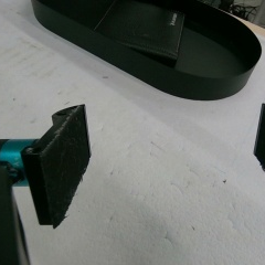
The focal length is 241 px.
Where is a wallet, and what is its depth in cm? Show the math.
Position in the image: (143, 26)
Endpoints: (105, 15), (180, 37)
Size in pixels = √((180 - 105)² + (37 - 15)²) = 78 px
True size ≈ 9.2 cm
Depth = focal length × true size / size in pixels = 241 × 9.2 / 78 = 28.4 cm
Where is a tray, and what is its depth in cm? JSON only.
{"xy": [207, 83], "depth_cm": 22.0}
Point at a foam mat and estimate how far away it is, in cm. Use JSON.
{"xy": [168, 182], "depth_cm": 17.7}
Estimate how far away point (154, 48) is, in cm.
25.7
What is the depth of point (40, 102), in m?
0.207
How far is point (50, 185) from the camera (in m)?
0.076
